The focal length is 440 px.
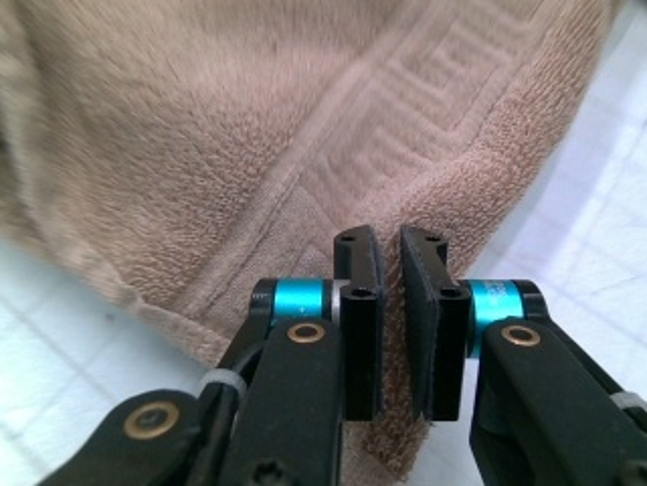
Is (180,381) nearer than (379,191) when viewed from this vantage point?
Yes

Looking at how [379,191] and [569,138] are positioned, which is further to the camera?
[569,138]

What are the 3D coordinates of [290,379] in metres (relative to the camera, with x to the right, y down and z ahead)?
(-0.004, 0.019, 0.060)

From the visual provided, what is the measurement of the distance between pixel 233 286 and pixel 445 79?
101 millimetres

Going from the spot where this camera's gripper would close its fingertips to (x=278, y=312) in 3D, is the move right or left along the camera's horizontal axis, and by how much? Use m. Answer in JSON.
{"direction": "left", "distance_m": 0.023}

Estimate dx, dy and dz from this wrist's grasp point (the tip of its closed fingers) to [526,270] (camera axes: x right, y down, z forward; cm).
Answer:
(4.6, 0.1, 1.6)

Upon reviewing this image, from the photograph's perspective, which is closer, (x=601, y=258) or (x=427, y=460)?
(x=427, y=460)

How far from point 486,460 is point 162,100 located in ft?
0.377

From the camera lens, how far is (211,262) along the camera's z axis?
0.109m

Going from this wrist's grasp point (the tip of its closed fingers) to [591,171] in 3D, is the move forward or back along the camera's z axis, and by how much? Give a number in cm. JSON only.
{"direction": "forward", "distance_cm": 3.3}

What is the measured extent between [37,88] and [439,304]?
115 mm

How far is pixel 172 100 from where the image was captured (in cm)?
12.3

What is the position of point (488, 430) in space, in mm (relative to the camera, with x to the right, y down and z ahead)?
(27, 31, 71)

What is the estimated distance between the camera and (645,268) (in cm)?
13.1

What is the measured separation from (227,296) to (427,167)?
2.72 inches

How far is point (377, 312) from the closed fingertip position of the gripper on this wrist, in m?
0.036

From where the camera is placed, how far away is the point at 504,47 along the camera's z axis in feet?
0.500

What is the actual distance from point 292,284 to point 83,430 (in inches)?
2.79

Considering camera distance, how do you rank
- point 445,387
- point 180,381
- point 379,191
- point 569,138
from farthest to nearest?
point 569,138
point 379,191
point 180,381
point 445,387

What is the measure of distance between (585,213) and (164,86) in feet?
0.442

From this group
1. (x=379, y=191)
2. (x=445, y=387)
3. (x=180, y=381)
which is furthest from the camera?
(x=379, y=191)

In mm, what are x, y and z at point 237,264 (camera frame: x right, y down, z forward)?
(-21, 5, 110)

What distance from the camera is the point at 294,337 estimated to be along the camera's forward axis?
70 mm

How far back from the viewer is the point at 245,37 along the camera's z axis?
14.3 cm

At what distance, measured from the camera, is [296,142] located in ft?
0.422

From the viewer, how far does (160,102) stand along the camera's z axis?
4.78 inches

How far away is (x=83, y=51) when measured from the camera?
0.120 meters
